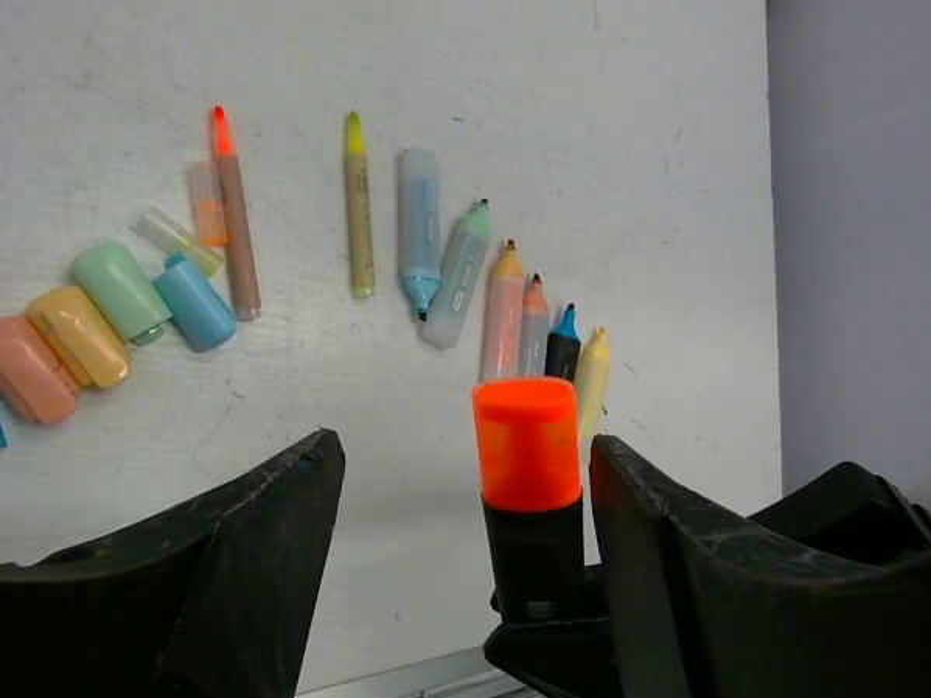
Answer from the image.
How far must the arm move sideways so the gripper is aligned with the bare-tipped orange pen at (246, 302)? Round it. Close to 11 centimeters left.
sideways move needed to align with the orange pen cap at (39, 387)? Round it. Roughly 17 centimeters left for the orange pen cap at (39, 387).
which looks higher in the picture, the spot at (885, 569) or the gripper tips In the picture, the gripper tips appear higher than the spot at (885, 569).
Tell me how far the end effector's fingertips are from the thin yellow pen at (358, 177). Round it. About 24 centimeters from the thin yellow pen at (358, 177).
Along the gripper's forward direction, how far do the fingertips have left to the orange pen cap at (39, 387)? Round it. Roughly 7 centimeters ahead of the tips.
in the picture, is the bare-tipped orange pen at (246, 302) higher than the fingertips Yes.
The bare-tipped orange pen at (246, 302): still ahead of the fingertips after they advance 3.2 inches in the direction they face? Yes.
